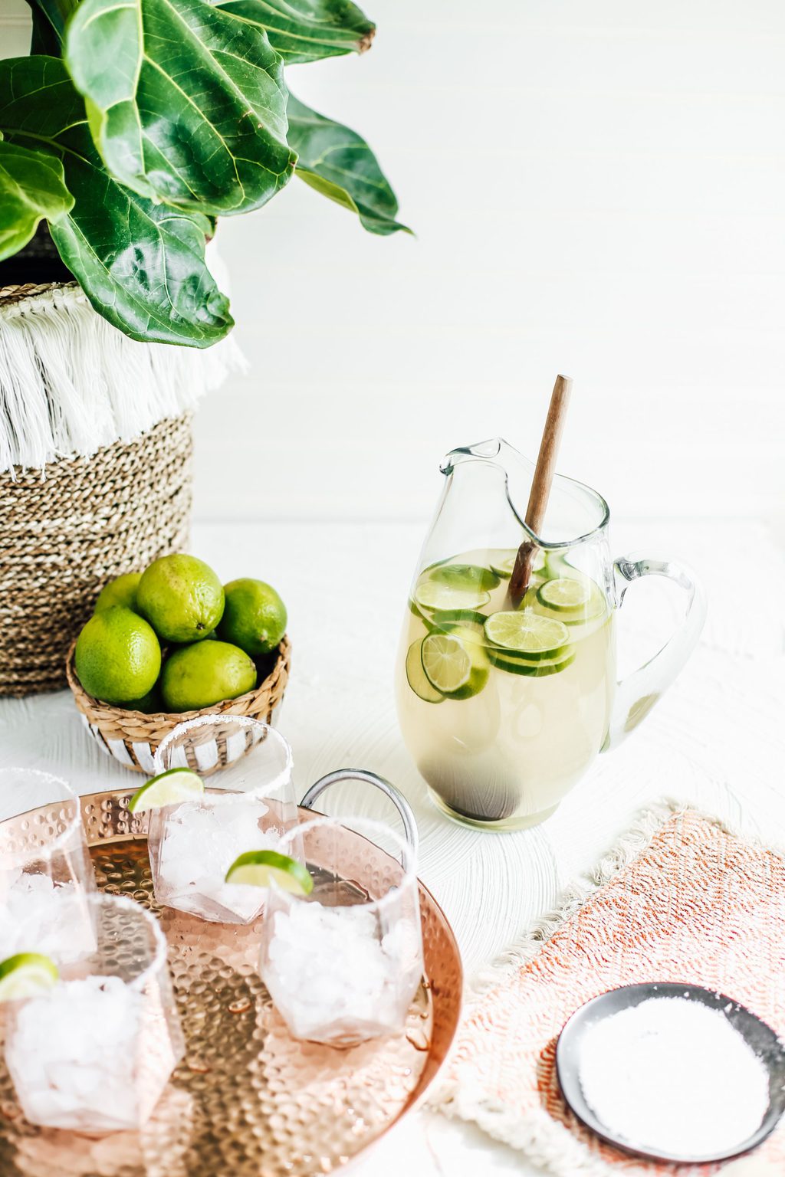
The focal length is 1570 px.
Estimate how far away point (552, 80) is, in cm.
130.3
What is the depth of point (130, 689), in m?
1.034
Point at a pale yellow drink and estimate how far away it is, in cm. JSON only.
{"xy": [510, 706], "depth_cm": 95.1}
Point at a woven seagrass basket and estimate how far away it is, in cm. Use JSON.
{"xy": [153, 729], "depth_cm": 102.9}
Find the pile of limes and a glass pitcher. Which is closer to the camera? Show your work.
Pile of limes: at (179, 638), depth ≈ 106.4 cm
Glass pitcher: at (527, 647), depth ≈ 93.7 cm
Depths: 93.7 < 106.4
Closer: glass pitcher
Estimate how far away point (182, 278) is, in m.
1.007
